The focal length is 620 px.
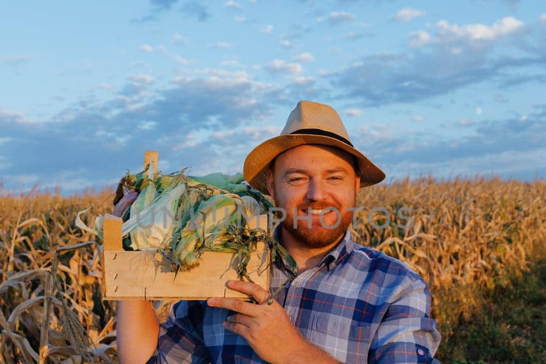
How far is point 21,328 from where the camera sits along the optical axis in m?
4.29

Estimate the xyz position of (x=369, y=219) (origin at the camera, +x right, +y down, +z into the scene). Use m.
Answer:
(1.28, 0.50, 8.17)

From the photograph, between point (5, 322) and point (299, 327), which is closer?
point (299, 327)

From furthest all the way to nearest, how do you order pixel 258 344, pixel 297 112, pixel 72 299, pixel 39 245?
pixel 39 245, pixel 72 299, pixel 297 112, pixel 258 344

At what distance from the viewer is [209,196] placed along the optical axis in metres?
2.11

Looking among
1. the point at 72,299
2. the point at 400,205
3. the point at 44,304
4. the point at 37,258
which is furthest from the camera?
the point at 400,205

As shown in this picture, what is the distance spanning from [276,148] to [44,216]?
6.64 m

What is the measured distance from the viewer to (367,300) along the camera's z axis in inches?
82.9

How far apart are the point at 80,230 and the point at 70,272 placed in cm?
330

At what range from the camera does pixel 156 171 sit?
2320mm

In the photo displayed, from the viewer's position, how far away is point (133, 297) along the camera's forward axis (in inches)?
78.6

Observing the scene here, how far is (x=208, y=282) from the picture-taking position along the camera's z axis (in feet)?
6.37

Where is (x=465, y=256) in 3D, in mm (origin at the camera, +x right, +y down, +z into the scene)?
(2876, 1123, 9148)

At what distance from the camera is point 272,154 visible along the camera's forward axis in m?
2.34

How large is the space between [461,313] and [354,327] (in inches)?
246

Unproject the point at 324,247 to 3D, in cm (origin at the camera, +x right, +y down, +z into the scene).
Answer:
(19, 24, 224)

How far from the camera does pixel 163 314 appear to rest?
158 inches

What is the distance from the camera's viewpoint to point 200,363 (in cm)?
241

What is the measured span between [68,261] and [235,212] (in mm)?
3938

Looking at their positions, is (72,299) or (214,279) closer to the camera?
(214,279)

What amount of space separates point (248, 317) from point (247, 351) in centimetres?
28

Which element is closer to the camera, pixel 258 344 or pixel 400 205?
pixel 258 344

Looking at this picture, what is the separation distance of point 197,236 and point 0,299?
9.47 feet
